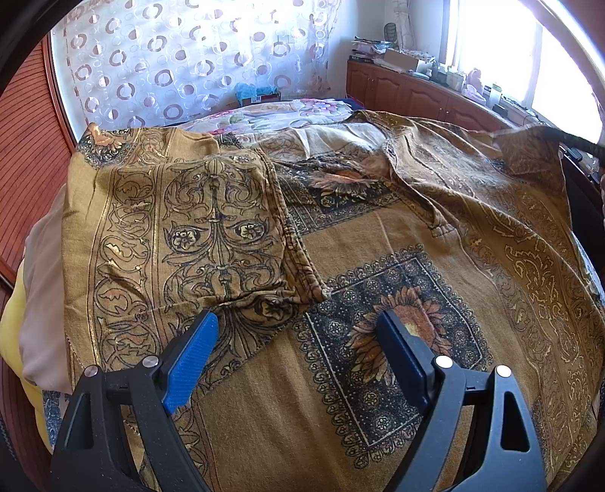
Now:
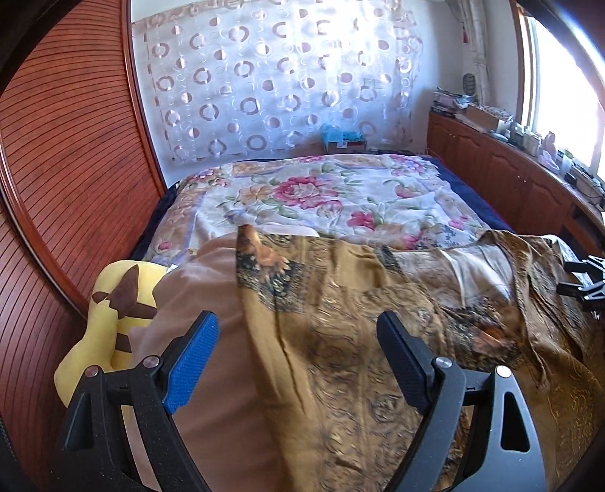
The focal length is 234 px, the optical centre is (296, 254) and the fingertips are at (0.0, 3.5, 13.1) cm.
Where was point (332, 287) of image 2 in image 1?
[155, 156]
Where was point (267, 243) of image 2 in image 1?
[107, 135]
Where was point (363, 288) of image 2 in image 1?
[189, 155]
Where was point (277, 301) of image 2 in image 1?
[102, 164]
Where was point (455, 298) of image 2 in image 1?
[297, 154]
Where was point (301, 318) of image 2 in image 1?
[111, 167]
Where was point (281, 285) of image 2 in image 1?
[110, 157]
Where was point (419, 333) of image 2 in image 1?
[225, 168]
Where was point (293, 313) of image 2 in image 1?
[107, 166]
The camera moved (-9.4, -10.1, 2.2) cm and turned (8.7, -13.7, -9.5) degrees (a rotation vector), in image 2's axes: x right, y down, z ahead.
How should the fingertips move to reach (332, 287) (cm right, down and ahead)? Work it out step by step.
Match in image 1: (155, 156)
Lens distortion: too large to triangulate
Depth ≈ 17.5 cm
Right of the camera = (x − centre x) × depth / focal length = (332 − 296) × 17.5 / 234 = 2.7 cm
Down from the camera = (y − centre y) × depth / focal length = (287 − 254) × 17.5 / 234 = 2.5 cm
Offset = (right, down, depth) − fingertips = (2.7, 2.5, 17.5) − (0.0, 3.5, 13.1) = (2.7, -1.0, 4.4) cm
Between the fingers? no
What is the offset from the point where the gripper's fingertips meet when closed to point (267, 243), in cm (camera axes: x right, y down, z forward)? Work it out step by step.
Match in image 1: (107, 135)
Lens distortion: too large to triangulate
Depth ≈ 17.1 cm
Right of the camera = (x − centre x) × depth / focal length = (267 − 296) × 17.1 / 234 = -2.1 cm
Down from the camera = (y − centre y) × depth / focal length = (243 − 254) × 17.1 / 234 = -0.8 cm
Offset = (right, down, depth) − fingertips = (-2.1, -0.8, 17.1) − (0.0, 3.5, 13.1) = (-2.1, -4.3, 4.0) cm
Between the fingers? no
